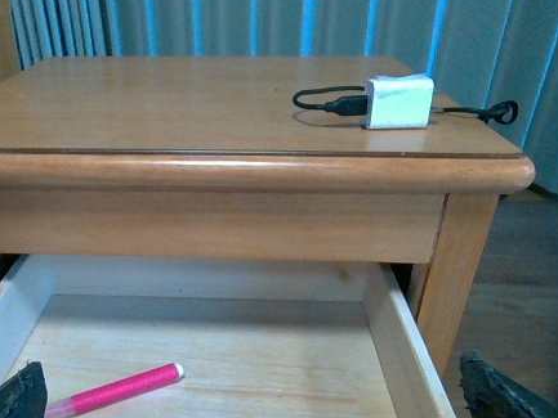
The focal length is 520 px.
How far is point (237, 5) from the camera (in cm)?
128.0
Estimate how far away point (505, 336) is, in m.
0.927
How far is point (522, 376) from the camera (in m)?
0.842
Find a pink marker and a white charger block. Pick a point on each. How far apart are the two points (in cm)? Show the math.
Pink marker: at (80, 403), depth ≈ 41.3 cm
White charger block: at (398, 99), depth ≈ 38.4 cm
Difference in the image plane ≈ 34.1 cm
Depth difference = 41.3 - 38.4 = 2.9 cm
Distance = √(difference in the image plane² + depth difference²) = √(34.1² + 2.9²) = 34.2 cm
